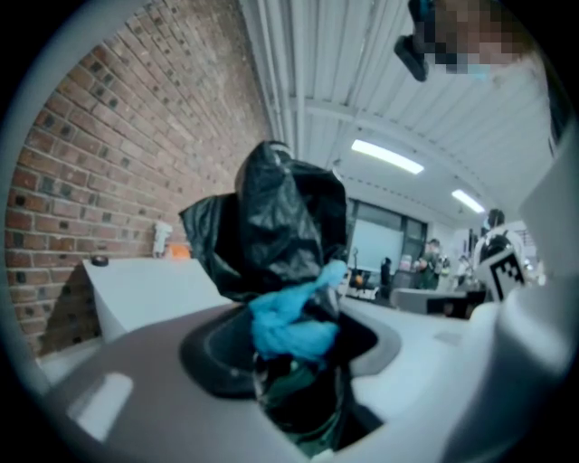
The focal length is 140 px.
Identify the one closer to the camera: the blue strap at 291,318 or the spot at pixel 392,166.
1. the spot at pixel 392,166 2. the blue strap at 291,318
2
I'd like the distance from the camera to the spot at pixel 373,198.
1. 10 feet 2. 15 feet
1
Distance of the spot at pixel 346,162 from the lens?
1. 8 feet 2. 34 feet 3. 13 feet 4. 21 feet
1
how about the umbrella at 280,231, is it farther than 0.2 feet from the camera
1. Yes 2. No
1
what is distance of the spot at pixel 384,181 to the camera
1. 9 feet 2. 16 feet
1
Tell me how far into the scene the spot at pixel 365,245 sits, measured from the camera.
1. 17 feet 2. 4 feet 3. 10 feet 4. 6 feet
3
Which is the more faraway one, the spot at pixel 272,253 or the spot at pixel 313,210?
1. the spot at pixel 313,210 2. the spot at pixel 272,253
1
